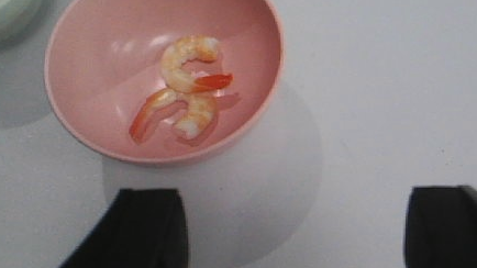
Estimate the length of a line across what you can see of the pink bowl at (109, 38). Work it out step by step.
True size ≈ 13.1 cm
Edges: (45, 61), (281, 61)
Size in the image = 281 - 45 = 236 px
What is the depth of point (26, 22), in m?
0.35
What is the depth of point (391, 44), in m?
0.38
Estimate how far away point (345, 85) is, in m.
0.36
